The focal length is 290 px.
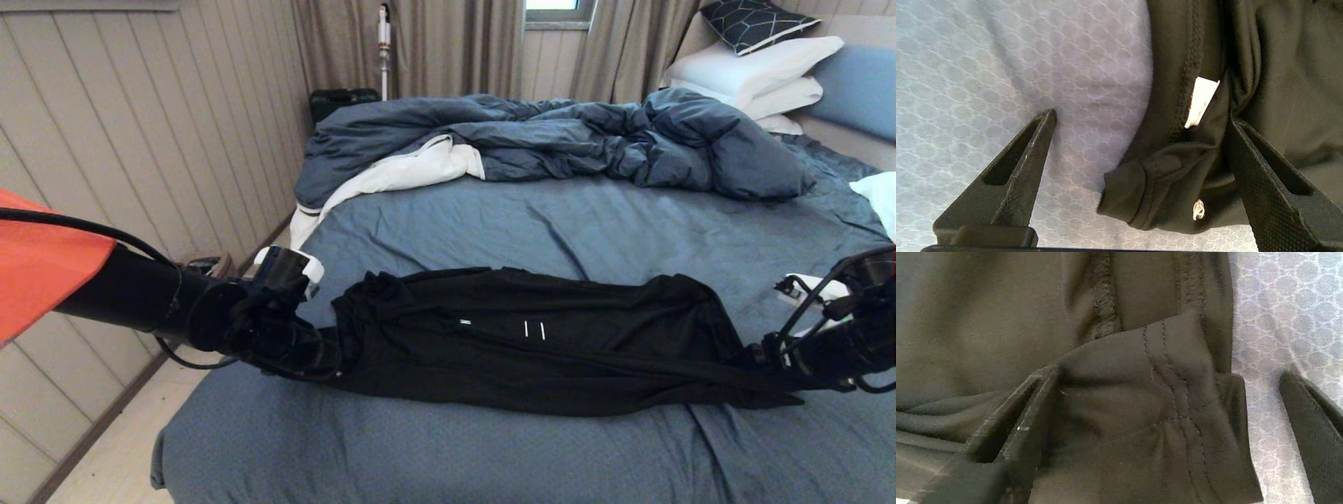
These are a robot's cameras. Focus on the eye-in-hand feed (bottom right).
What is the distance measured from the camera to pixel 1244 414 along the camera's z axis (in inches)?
4.05

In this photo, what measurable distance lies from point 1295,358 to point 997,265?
0.11m

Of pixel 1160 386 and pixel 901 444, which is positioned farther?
pixel 901 444

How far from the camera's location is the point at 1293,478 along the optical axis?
110 mm

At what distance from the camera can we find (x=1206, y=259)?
97 mm

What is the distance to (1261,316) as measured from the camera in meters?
0.10

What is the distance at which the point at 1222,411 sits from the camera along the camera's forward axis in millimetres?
98

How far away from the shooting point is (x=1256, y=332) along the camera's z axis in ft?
0.33

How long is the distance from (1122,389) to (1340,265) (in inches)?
3.17

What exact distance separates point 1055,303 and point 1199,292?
52 millimetres

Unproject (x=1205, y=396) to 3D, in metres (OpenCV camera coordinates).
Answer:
(0.030, 0.006, 0.100)

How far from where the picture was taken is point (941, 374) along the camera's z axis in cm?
13.0

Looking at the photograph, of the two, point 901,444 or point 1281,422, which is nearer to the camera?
point 1281,422

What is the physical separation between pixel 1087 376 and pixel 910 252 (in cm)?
8.0

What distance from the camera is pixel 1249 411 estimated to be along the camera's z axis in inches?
4.25

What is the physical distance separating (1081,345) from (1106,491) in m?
0.06

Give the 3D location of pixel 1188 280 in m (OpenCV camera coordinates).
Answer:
(0.024, -0.034, 0.101)

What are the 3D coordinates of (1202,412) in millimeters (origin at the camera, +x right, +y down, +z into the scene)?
(29, 12, 101)

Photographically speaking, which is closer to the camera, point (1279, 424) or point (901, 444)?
point (1279, 424)

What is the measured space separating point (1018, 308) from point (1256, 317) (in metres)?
0.09

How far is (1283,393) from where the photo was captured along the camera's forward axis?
0.329 feet
